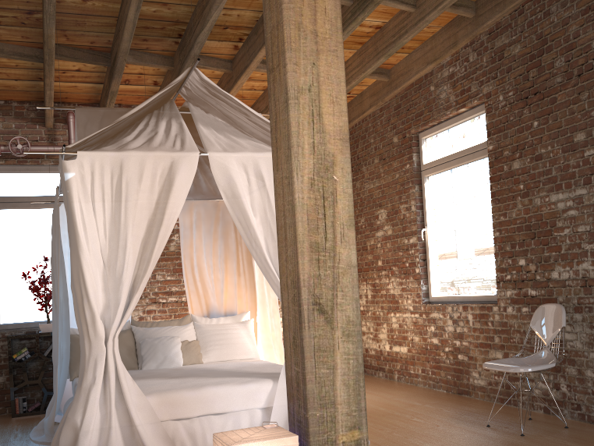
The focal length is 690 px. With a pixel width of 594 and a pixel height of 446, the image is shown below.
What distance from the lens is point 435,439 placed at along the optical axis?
4763mm

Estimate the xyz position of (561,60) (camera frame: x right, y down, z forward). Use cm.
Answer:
(197, -121, 520)

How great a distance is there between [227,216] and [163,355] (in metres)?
1.60

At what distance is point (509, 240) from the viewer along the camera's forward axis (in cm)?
578

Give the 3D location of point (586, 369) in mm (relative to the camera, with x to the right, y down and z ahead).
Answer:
(2139, 1074, 4952)

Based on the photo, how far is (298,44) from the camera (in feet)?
10.3

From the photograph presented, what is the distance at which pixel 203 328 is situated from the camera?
6.60 m

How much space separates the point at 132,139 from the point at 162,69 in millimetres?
2561

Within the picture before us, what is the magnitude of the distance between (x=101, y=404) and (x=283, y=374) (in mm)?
1255

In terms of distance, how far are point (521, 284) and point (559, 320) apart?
690 mm

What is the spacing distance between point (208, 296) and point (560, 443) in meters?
3.64

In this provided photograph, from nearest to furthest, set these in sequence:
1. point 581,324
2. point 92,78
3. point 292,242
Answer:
point 292,242
point 581,324
point 92,78

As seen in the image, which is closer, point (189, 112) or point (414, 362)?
point (189, 112)

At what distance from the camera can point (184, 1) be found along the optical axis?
5.73 m

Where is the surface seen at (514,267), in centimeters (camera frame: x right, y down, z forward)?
(183, 37, 573)

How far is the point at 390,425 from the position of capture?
5.35 m

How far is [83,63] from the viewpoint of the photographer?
6806 mm

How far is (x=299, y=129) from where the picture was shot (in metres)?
3.11

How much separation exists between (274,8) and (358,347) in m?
1.60

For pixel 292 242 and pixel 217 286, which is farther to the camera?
pixel 217 286

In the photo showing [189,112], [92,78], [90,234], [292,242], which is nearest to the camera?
[292,242]

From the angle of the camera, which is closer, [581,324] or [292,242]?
[292,242]

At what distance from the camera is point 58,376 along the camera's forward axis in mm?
5646
